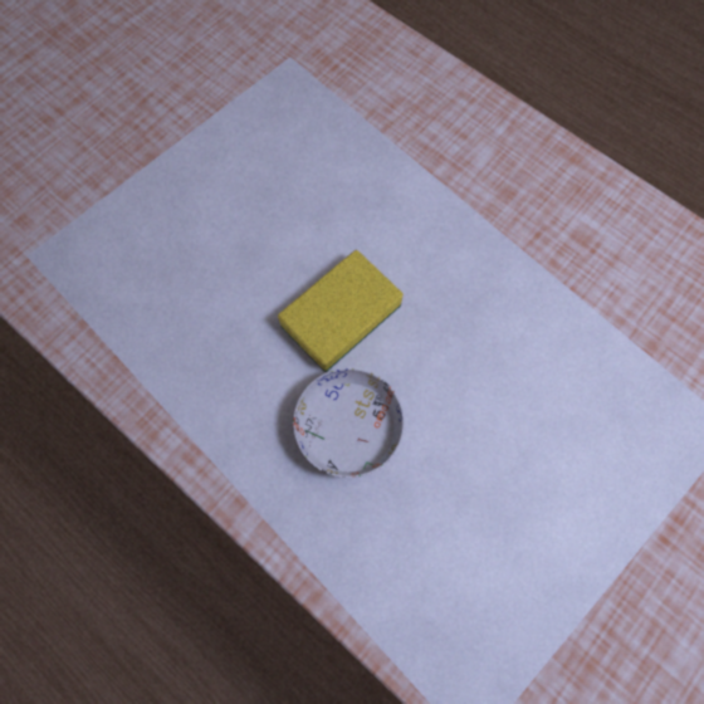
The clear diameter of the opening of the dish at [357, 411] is 9cm.
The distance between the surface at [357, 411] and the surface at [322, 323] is 9cm.
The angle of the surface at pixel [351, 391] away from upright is 90 degrees.
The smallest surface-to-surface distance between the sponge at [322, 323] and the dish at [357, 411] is 1cm.
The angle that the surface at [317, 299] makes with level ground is 0 degrees.
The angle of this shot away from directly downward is 18 degrees.
